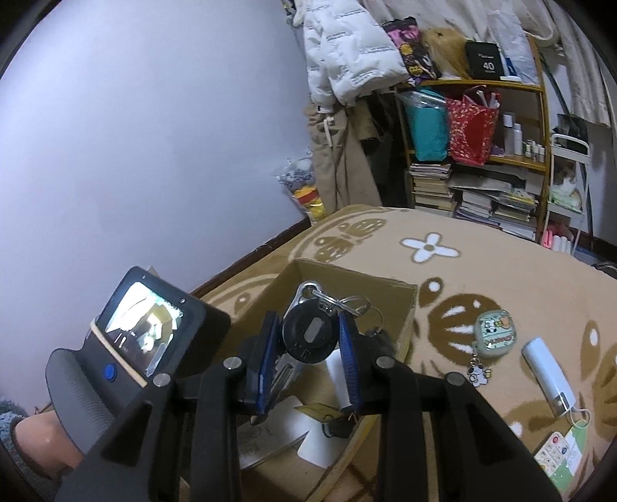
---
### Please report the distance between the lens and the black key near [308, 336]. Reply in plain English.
The camera is 11.1 cm from the black key near [308, 336].

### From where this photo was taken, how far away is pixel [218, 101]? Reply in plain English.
Pixel [218, 101] sits about 94.2 cm away.

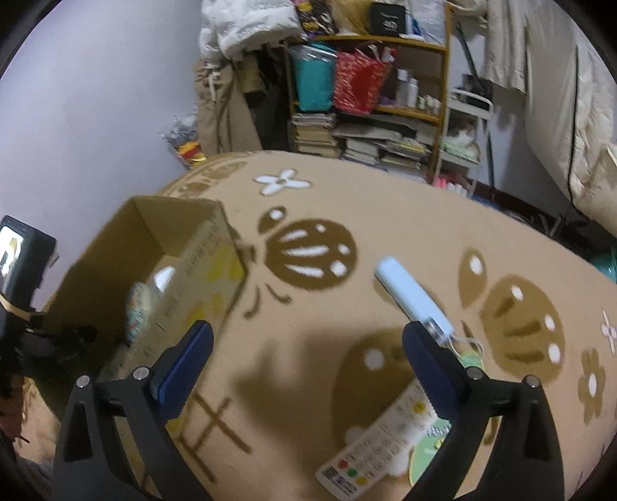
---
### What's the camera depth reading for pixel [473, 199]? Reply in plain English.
Maybe 105.2 cm.

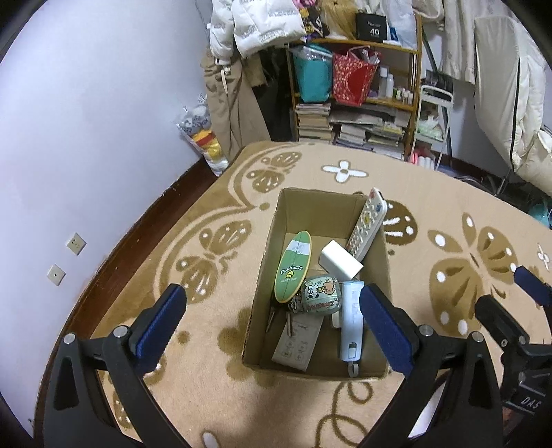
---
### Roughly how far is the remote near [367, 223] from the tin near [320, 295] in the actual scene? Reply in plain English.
Just about 11.2 cm.

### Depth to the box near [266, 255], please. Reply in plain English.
Around 24.3 cm.

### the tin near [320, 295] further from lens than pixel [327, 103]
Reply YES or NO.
NO

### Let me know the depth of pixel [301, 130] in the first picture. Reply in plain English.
123.7 cm, roughly.

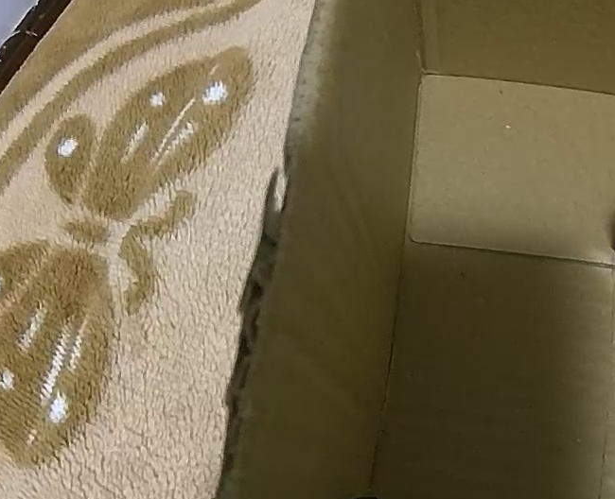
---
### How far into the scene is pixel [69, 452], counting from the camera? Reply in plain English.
Roughly 19.4 cm.

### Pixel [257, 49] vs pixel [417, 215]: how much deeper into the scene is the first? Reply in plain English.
It's 6.9 cm deeper.

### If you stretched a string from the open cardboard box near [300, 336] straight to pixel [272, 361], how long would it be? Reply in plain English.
I get 1.0 cm.

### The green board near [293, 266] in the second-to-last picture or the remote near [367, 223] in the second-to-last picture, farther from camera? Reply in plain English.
Looks like the green board.

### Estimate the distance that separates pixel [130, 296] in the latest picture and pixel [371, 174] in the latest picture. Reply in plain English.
Straight line: 12.9 cm.

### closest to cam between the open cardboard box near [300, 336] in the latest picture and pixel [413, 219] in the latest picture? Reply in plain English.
The open cardboard box near [300, 336] in the latest picture, by the look of it.

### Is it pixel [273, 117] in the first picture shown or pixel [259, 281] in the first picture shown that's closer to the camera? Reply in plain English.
Should be pixel [259, 281] in the first picture shown.

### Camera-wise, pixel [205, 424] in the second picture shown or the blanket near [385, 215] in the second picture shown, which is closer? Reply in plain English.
Pixel [205, 424] in the second picture shown is nearer the lens.

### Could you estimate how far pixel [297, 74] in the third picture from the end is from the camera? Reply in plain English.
Around 80.5 cm.

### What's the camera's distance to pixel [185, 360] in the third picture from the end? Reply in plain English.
Estimated at 7.6 cm.

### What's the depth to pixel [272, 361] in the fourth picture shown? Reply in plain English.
Maybe 6.9 cm.

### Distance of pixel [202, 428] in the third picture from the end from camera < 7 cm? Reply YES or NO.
NO

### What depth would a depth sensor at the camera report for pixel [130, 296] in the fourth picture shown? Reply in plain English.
It's 21.6 cm away.

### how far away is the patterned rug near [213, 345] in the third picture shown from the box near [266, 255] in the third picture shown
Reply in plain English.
approx 17.0 cm

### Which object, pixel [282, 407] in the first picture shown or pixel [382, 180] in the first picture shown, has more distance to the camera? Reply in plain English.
Looks like pixel [382, 180] in the first picture shown.

